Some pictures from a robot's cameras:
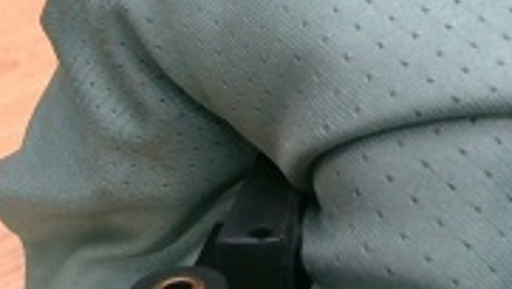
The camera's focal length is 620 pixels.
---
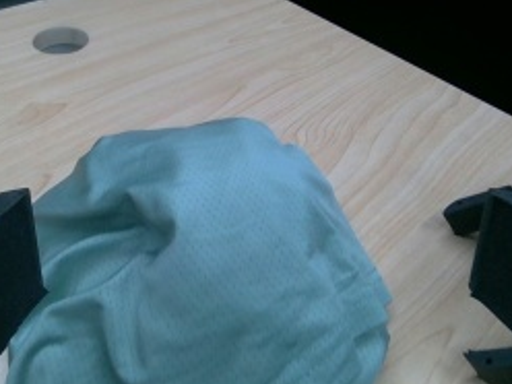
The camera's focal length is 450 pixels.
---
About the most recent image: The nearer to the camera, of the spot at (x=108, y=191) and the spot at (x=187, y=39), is the spot at (x=108, y=191).
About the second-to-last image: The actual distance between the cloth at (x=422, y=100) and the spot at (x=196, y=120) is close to 0.037 m.
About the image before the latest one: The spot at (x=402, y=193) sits 0.067 m from the camera.
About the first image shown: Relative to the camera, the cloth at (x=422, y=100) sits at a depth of 0.065 m.
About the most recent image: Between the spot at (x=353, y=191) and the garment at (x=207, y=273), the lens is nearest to the garment at (x=207, y=273).
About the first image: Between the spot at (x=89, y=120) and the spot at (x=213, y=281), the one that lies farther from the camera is the spot at (x=89, y=120).
